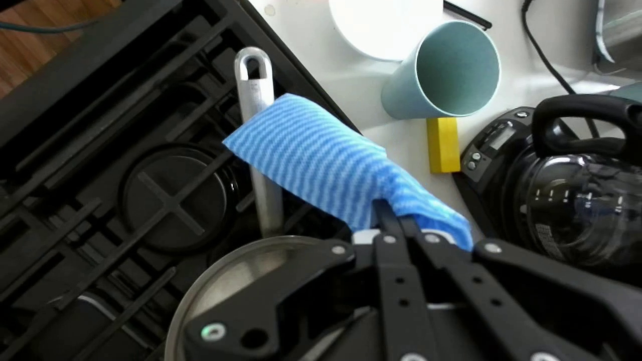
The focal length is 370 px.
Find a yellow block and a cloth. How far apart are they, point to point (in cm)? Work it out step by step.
Yellow block: pixel (443, 145), depth ≈ 44.1 cm
Cloth: pixel (311, 155), depth ≈ 19.0 cm
Difference across the image ≈ 15.3 cm
Depth difference = 44.1 - 19.0 = 25.1 cm
Total distance = √(difference across the image² + depth difference²) = √(15.3² + 25.1²) = 29.4 cm
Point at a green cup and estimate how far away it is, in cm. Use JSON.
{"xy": [401, 96], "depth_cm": 38.9}
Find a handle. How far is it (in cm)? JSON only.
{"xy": [269, 205], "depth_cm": 30.7}
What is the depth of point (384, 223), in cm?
14.2
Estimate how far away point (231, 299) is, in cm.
9.8
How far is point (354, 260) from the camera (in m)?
0.122
